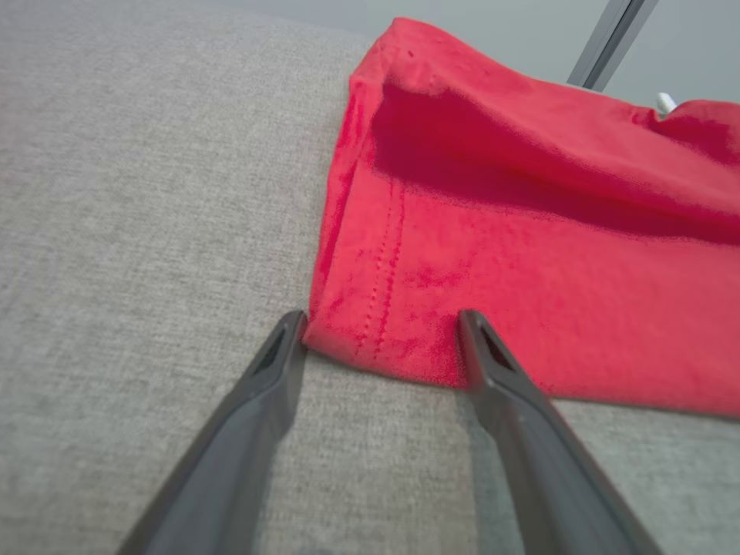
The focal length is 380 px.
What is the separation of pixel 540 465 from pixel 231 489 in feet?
0.171

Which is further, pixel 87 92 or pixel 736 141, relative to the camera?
pixel 736 141

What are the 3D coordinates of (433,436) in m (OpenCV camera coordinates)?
(0.015, 0.038, 0.088)

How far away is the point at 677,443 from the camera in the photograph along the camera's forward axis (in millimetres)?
94

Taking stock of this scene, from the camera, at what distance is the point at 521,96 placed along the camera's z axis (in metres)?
0.211

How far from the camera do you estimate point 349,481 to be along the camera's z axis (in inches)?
3.14

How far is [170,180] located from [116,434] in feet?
0.268

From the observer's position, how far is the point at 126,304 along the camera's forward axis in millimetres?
98

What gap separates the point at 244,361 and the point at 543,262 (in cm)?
9.7

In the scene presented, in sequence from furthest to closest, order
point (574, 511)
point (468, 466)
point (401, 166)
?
1. point (401, 166)
2. point (468, 466)
3. point (574, 511)

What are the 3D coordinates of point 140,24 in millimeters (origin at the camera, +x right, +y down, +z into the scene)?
(-127, -140, 216)

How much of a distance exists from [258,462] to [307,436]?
0.016 m

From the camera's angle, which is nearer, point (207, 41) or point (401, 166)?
point (401, 166)

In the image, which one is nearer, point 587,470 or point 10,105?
point 587,470

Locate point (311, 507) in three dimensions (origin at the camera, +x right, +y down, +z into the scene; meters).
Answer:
(-0.012, 0.048, 0.076)

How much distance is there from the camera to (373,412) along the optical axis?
0.089m

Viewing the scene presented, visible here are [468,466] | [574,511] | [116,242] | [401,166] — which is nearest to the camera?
[574,511]

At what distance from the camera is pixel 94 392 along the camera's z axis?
84 millimetres

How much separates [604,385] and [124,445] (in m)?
0.117

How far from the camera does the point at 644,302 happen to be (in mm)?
117

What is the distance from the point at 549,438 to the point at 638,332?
68 mm

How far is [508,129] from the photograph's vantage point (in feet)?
0.430

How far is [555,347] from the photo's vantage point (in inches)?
4.06
